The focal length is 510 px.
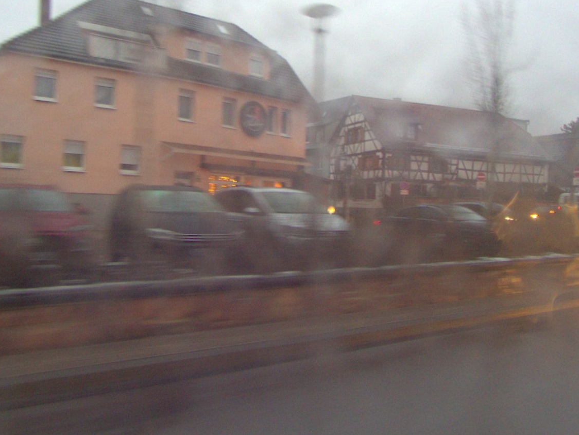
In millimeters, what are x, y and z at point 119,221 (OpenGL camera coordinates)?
(-2062, -46, -5993)

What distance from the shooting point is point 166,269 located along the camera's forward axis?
225 inches

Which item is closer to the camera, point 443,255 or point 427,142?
point 443,255

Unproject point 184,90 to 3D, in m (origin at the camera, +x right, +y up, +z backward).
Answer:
(-4.90, 5.66, -23.04)

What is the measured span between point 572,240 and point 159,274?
8979 mm

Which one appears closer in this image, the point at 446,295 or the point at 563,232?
the point at 446,295

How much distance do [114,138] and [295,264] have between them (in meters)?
16.7

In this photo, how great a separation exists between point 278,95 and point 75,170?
11.3 m

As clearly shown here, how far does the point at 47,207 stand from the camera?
5.25 meters

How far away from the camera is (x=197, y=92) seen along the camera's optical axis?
913 inches

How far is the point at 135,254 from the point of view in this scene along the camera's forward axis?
18.5 feet

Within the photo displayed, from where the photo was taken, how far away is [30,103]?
18.8 meters

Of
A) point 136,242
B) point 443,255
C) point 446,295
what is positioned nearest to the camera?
point 136,242

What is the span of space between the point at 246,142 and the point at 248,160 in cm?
88

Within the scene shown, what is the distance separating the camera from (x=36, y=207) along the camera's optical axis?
4.82 metres

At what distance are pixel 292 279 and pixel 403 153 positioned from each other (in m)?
39.1

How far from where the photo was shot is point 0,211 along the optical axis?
182 inches

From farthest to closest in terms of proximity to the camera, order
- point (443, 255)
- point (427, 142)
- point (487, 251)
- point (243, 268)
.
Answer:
point (427, 142), point (487, 251), point (443, 255), point (243, 268)

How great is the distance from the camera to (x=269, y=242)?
6.53 metres

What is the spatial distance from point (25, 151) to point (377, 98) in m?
34.1

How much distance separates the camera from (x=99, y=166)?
20529mm

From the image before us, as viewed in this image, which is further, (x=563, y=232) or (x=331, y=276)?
(x=563, y=232)

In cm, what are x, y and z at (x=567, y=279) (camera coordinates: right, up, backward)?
(493, -106, -957)
